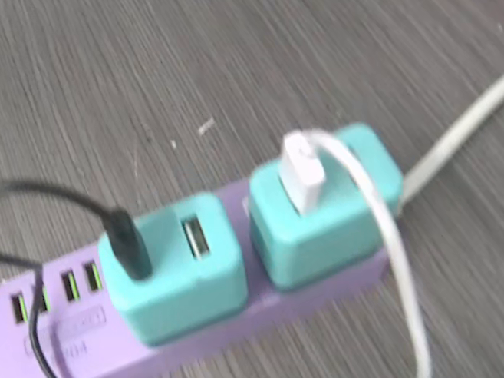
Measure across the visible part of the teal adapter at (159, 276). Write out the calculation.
True span ≈ 4.0 cm
Endpoints: (110, 297), (239, 244)
Span in pixels = √((239 - 110)² + (297 - 244)²) = 139 px
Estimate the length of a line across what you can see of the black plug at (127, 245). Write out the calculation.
True span ≈ 2.0 cm
Endpoints: (112, 211), (143, 279)
Span in pixels = √((143 - 112)² + (279 - 211)²) = 75 px
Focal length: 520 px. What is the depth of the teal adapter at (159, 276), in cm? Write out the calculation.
Distance from the camera = focal length × true span / span in pixels = 520 × 4.0 / 139 = 15.0 cm
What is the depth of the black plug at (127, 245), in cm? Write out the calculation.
Distance from the camera = focal length × true span / span in pixels = 520 × 2.0 / 75 = 13.9 cm
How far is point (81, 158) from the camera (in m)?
0.259
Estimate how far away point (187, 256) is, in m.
0.147
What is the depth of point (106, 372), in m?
0.186
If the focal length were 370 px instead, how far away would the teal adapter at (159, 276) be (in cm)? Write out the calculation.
Distance from the camera = focal length × true span / span in pixels = 370 × 4.0 / 139 = 10.6 cm
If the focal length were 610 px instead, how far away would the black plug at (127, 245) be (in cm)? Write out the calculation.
Distance from the camera = focal length × true span / span in pixels = 610 × 2.0 / 75 = 16.3 cm
